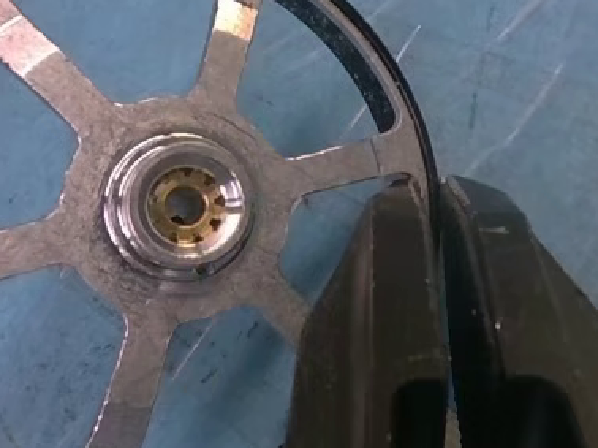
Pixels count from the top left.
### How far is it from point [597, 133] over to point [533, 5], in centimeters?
3.3 cm

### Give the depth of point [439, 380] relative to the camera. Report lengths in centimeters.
6.1 cm

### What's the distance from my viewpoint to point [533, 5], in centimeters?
12.2 cm

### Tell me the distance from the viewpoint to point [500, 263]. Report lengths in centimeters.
7.3 cm

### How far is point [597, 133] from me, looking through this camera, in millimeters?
107 mm

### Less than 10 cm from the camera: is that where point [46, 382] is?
No

